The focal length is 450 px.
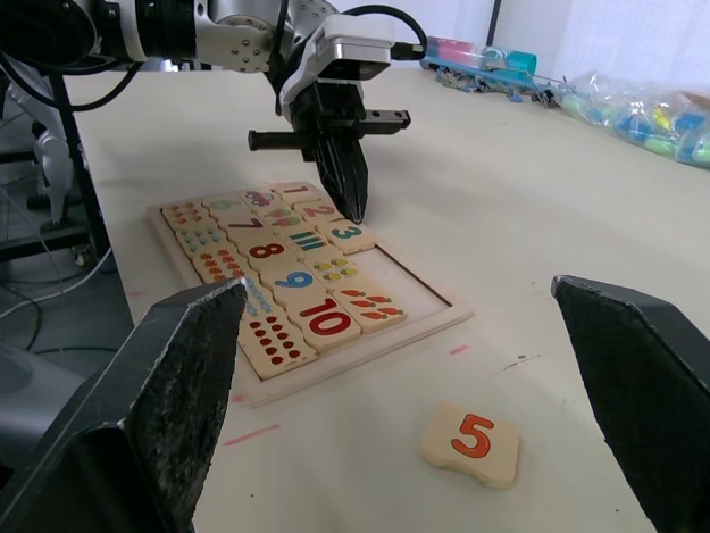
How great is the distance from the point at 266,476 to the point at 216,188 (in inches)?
10.14

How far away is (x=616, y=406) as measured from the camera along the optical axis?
79 millimetres

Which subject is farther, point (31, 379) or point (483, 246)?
point (31, 379)

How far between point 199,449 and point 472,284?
21.9 centimetres

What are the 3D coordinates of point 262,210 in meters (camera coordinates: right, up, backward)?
(-0.066, 0.040, -0.319)

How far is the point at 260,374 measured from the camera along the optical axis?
0.19 meters

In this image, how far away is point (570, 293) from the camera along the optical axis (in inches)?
3.67

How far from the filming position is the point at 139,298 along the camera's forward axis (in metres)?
0.24

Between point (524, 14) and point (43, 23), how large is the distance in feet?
3.15

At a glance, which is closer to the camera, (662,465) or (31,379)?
(662,465)

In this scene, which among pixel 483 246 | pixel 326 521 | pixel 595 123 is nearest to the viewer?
pixel 326 521

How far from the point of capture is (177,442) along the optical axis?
67mm

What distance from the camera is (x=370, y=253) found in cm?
28.8

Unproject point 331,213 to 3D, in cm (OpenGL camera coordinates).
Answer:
(-1.8, 3.9, -32.5)

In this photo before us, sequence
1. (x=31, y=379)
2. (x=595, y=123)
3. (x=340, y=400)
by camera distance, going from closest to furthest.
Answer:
(x=340, y=400) < (x=31, y=379) < (x=595, y=123)

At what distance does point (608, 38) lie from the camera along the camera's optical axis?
0.83 metres

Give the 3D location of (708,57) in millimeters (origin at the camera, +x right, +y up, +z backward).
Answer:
(581, 344, -713)

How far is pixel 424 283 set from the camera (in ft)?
0.87

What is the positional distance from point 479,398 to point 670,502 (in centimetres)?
13.1

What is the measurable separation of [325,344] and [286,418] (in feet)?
0.13

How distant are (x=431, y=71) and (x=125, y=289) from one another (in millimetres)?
839

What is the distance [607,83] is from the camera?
0.65 meters

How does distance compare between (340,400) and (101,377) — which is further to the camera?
(340,400)
